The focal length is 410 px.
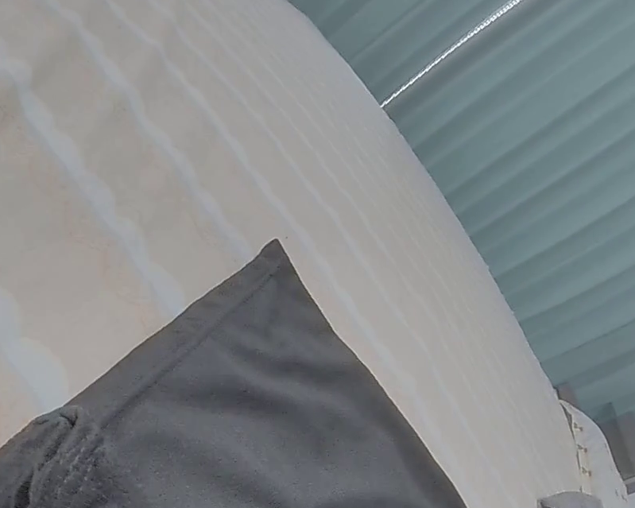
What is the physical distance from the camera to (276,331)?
0.740 ft

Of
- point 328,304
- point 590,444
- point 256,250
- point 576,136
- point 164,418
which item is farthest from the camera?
point 576,136

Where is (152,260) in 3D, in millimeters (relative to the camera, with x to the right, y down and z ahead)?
(-79, 2, 188)

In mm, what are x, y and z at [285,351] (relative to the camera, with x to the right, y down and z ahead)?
(-17, 53, 222)

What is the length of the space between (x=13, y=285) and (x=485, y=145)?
159.4 centimetres

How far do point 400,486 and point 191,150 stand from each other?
10.16 inches

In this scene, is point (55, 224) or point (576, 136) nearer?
point (55, 224)

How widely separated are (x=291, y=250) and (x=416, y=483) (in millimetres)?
184

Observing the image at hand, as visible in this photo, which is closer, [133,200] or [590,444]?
[133,200]

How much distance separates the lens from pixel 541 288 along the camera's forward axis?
155.9cm

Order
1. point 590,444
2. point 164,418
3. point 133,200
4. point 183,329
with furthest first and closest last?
1. point 590,444
2. point 133,200
3. point 183,329
4. point 164,418

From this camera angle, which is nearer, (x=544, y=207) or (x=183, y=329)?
(x=183, y=329)

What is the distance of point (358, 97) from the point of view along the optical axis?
3.251ft

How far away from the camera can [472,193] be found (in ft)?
5.089

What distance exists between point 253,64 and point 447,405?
0.439m

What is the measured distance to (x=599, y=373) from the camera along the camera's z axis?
1.574 metres

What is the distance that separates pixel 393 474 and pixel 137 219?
215 millimetres

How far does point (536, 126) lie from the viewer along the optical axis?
1.411m

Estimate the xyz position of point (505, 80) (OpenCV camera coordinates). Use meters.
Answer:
(0.665, -0.608, 1.402)

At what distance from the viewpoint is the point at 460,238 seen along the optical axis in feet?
3.368

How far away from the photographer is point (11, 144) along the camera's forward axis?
6.13 inches

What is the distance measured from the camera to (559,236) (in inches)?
58.57

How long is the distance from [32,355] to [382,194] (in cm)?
54.0
